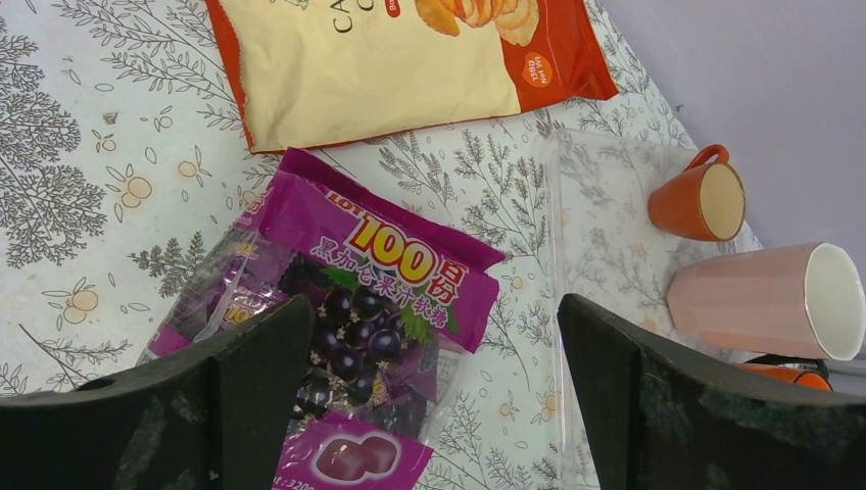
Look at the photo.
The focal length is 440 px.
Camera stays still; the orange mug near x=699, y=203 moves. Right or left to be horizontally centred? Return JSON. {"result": "left"}
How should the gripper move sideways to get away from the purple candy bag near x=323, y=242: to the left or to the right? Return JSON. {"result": "right"}
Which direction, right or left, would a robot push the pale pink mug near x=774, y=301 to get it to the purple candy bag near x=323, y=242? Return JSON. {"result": "left"}
